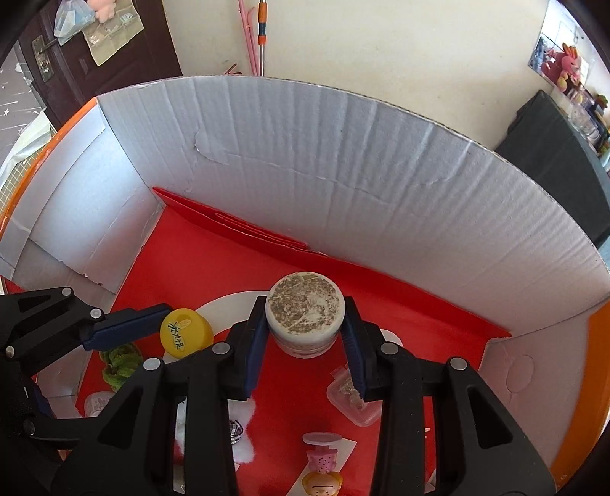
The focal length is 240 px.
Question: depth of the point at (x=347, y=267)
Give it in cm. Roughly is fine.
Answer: 12 cm

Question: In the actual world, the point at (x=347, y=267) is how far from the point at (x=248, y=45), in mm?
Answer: 1185 mm

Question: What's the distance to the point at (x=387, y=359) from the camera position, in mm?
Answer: 71 mm

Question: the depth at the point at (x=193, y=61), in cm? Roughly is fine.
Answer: 97 cm

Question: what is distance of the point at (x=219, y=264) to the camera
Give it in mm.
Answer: 145 mm

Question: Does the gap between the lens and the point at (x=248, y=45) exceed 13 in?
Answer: Yes

